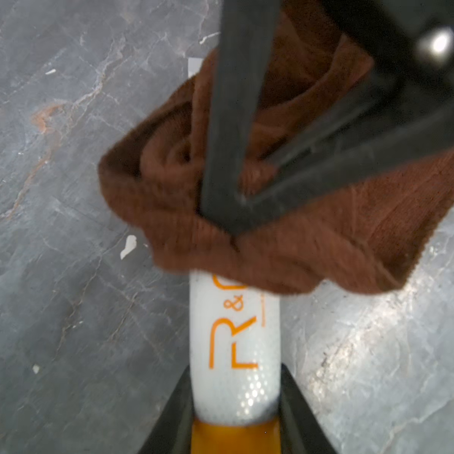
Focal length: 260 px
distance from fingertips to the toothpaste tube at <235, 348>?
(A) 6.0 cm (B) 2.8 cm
B

